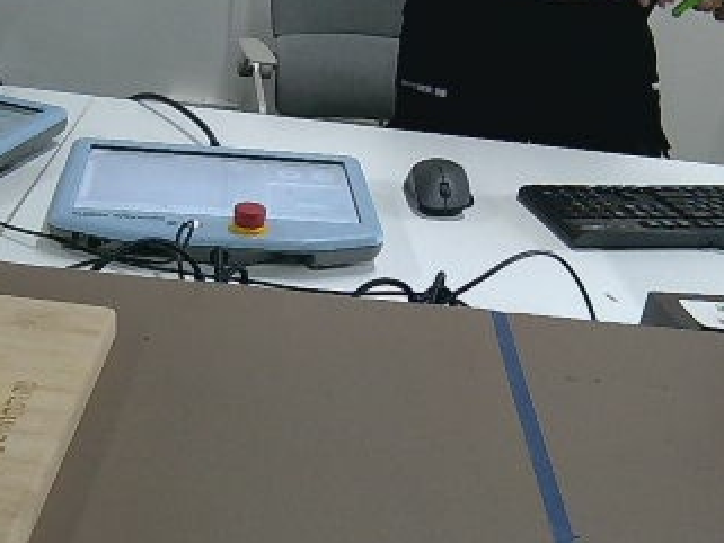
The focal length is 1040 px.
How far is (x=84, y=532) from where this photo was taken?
0.44 m

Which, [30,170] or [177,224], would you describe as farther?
[30,170]

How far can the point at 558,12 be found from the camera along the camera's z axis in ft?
4.47

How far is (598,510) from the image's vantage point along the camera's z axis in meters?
0.50

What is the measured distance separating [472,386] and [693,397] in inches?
5.24

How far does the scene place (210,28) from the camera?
2463mm

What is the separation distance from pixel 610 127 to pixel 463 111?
0.20 metres

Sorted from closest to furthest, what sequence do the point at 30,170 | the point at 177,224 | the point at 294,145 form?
the point at 177,224 → the point at 30,170 → the point at 294,145

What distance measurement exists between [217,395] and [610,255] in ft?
1.97

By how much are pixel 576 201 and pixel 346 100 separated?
117.1 centimetres

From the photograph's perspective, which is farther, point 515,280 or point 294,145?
point 294,145

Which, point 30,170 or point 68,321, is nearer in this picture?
point 68,321

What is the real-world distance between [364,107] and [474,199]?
45.02 inches

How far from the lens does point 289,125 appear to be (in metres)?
1.28

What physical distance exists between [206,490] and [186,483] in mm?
10

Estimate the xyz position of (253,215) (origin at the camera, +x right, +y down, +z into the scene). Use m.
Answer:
(-0.094, -0.049, 0.901)

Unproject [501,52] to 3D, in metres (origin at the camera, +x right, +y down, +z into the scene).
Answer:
(0.184, -0.289, 1.383)

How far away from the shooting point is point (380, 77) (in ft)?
7.33

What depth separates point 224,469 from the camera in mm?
492

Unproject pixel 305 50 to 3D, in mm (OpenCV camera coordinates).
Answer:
(-119, -467, 2211)

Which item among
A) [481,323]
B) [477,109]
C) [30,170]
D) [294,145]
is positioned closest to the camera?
[481,323]

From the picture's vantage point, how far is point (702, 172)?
4.341 feet

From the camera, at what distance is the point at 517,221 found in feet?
3.60
